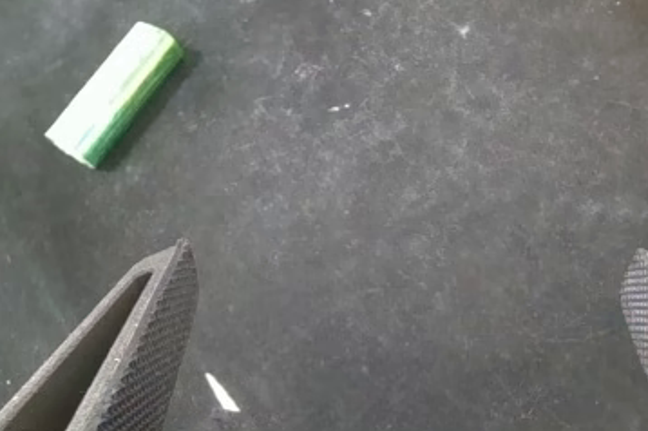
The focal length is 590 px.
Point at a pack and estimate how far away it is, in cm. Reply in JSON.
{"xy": [116, 93], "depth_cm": 30.4}
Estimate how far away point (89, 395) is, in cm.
9.2
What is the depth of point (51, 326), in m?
0.283
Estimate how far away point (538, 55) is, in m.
0.274
